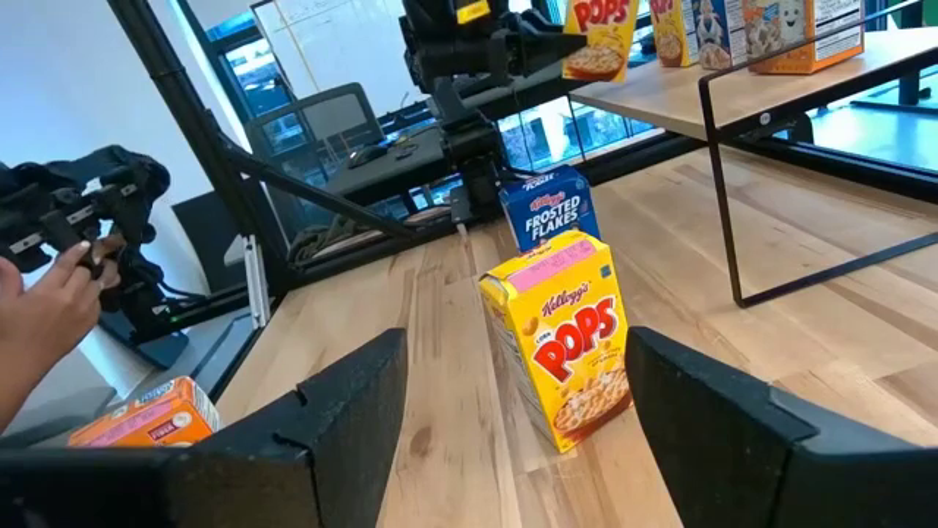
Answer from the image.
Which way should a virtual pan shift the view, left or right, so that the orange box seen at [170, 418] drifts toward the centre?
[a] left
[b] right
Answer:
a
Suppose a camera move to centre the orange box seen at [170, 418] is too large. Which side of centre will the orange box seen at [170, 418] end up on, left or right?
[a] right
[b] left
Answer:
a
